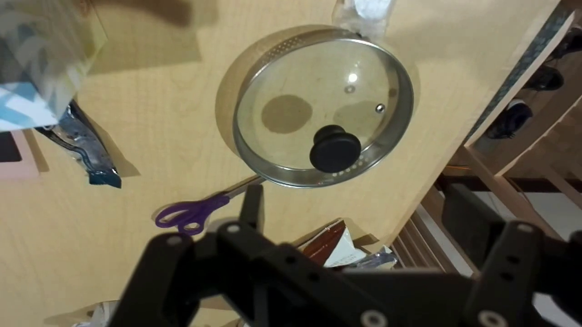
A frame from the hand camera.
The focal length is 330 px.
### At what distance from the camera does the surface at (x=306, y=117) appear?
40.5 centimeters

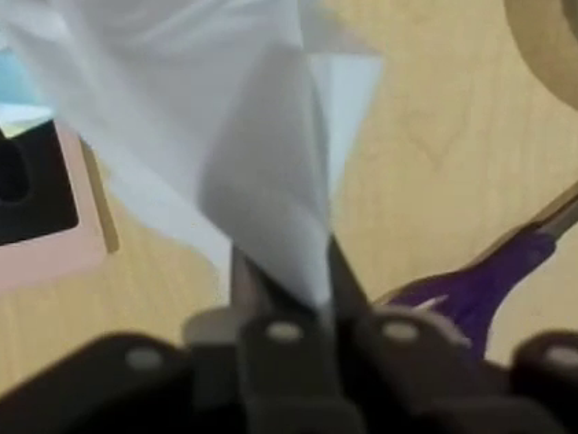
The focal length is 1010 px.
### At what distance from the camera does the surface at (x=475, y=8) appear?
46.2 centimeters

